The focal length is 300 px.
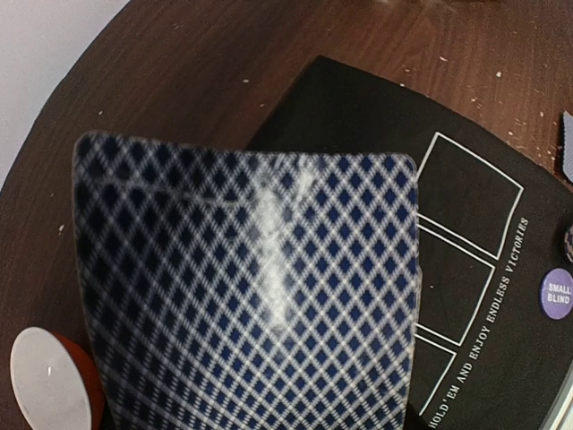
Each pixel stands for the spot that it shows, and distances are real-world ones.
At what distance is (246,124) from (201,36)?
0.147 m

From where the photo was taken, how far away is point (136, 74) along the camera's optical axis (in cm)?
29.0

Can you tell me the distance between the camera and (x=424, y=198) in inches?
8.91

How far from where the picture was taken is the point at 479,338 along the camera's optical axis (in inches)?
7.92

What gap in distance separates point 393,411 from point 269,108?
0.838 feet

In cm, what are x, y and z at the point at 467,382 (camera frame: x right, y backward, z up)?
(14.1, -19.5, -13.0)

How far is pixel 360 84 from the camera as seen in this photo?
9.58 inches

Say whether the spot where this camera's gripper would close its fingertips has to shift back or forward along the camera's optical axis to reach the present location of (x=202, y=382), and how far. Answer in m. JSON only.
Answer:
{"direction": "back", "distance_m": 0.043}

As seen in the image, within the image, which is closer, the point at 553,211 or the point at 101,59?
the point at 553,211

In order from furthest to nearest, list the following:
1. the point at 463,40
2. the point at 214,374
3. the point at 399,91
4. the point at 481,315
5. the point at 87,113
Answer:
the point at 87,113, the point at 463,40, the point at 399,91, the point at 481,315, the point at 214,374

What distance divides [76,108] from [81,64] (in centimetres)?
8.7

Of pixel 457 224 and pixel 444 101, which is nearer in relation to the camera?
pixel 457 224

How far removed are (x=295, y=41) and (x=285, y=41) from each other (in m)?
0.011

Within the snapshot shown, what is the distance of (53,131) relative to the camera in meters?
0.290

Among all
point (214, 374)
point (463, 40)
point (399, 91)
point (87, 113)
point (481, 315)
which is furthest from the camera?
point (87, 113)

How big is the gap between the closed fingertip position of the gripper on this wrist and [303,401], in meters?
0.043

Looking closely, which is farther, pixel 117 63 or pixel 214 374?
pixel 117 63

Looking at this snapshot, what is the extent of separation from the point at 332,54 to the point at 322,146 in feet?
0.370

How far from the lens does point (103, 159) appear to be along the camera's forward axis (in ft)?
0.142

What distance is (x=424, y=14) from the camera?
0.274 m

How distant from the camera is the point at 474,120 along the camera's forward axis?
24.2 cm

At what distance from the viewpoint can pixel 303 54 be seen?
0.272m

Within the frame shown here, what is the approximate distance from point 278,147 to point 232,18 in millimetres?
195

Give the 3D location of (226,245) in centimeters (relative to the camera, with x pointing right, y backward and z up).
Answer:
(-1.2, -5.0, -0.4)

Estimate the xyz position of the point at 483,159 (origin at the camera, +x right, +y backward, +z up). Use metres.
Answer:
(0.161, -0.220, 0.055)

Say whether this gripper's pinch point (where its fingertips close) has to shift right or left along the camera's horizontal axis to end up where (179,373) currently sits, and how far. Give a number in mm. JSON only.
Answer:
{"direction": "left", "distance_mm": 23}

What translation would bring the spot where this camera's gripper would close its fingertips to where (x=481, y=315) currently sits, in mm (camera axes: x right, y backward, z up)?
(150, -111, -22)
